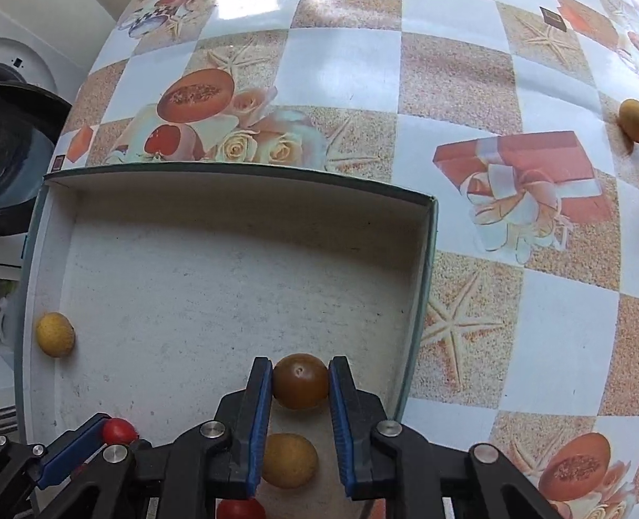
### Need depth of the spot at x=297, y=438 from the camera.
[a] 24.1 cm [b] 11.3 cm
b

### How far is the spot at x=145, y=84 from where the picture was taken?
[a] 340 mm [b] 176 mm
b

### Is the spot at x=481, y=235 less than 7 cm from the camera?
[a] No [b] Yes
a

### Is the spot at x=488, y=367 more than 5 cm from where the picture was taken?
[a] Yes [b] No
a

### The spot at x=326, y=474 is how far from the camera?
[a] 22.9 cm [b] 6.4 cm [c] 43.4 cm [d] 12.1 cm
d

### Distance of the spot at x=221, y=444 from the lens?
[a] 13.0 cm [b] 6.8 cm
b

